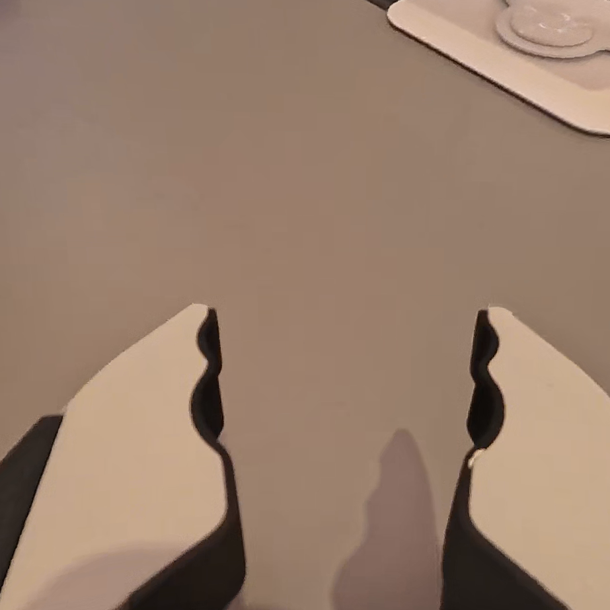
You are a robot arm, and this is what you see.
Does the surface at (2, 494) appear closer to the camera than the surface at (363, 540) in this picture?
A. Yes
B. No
A
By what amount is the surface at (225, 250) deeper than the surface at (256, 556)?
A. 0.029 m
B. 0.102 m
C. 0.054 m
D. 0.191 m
B
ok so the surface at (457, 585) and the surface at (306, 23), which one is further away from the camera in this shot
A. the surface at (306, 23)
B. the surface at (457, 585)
A
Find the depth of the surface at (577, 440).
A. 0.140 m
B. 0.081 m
B
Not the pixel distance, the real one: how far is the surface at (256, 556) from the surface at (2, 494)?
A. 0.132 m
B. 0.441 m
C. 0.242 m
A
